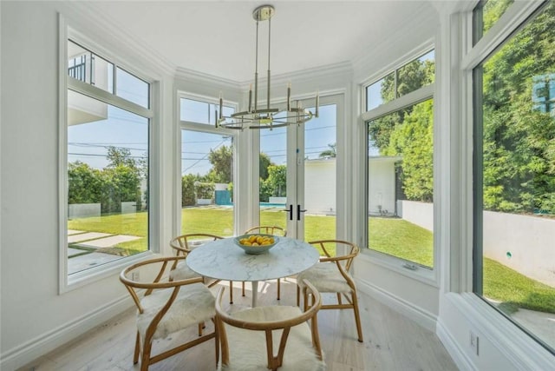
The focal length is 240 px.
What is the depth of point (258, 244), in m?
1.881
